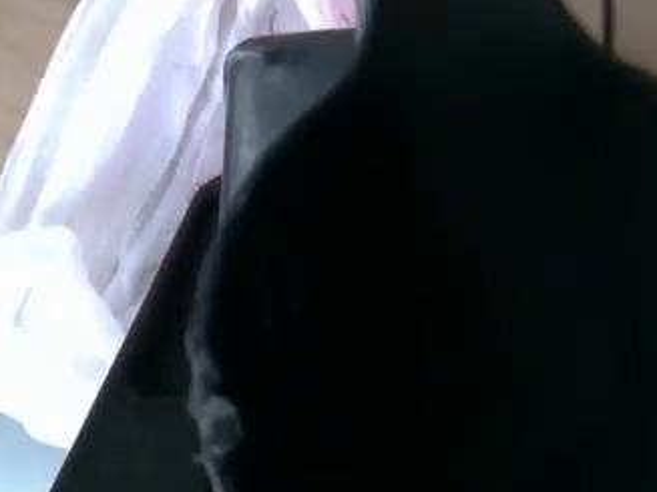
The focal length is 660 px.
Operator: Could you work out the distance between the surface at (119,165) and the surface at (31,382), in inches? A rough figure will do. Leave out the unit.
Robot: 6
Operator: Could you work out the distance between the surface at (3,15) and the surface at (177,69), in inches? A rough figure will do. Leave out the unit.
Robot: 11
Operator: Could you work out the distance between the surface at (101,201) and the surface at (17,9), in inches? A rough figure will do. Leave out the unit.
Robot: 11
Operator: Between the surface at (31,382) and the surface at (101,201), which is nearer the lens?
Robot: surface at (31,382)
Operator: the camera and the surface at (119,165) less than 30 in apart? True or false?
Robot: True.
